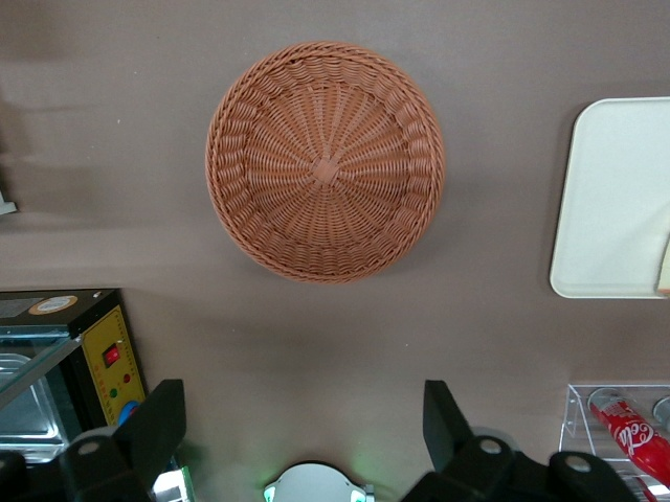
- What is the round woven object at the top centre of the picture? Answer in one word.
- Basket
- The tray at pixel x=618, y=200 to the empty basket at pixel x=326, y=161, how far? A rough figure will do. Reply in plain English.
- Just about 387 millimeters.
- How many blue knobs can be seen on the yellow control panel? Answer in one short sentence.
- There is one blue knob on the yellow panel.
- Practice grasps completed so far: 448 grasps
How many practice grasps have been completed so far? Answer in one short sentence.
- So far, 448 grasps have been completed.
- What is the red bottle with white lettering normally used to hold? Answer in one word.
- Drink
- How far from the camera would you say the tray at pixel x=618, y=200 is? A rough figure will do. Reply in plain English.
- I'd say 530 millimeters.
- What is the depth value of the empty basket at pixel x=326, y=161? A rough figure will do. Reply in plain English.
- That's 536 millimeters.
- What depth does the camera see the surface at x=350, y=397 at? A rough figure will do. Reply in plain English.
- Close to 677 millimeters.
